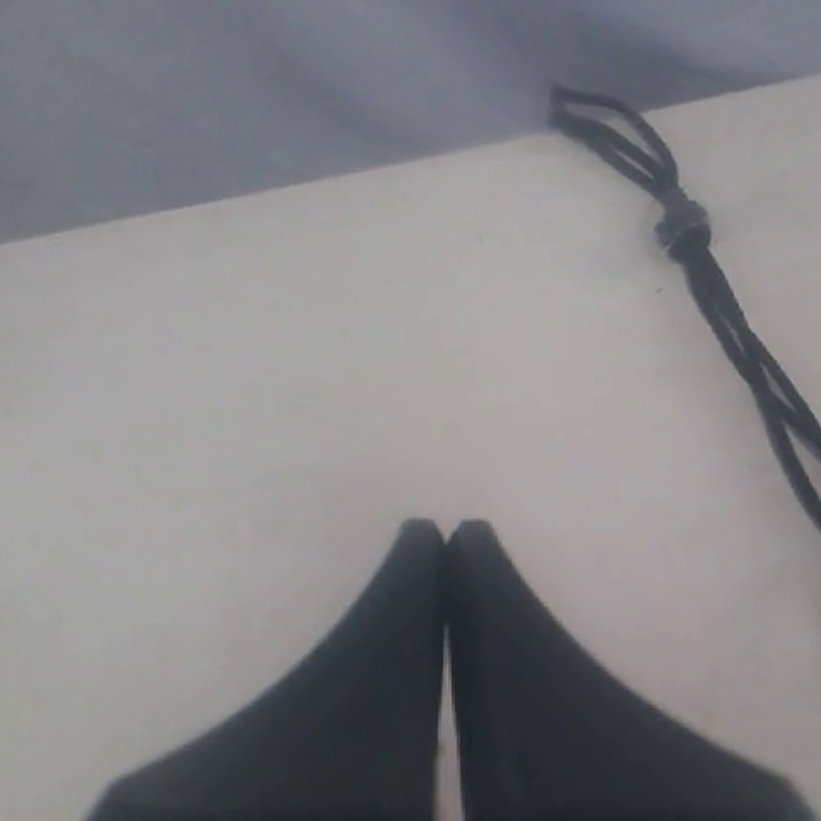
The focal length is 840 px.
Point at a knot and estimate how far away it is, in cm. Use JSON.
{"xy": [683, 221], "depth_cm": 52.2}
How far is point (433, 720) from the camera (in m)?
0.089
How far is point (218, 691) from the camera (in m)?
0.369
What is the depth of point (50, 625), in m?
0.392
